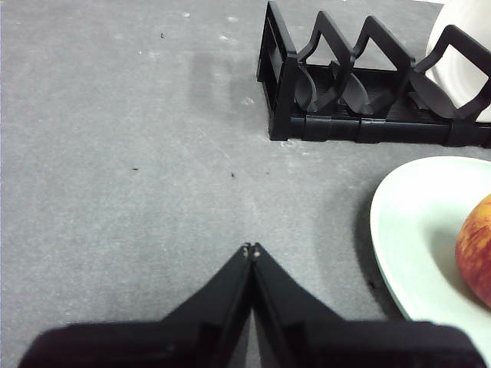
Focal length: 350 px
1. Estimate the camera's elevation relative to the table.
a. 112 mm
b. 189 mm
b
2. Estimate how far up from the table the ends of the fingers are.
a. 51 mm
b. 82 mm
b
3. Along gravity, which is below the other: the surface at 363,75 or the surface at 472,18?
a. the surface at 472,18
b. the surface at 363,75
b
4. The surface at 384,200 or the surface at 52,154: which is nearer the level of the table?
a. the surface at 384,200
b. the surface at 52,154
b
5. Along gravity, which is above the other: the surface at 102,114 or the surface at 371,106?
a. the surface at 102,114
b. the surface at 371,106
b
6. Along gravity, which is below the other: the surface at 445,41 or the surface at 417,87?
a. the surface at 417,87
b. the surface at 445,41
a
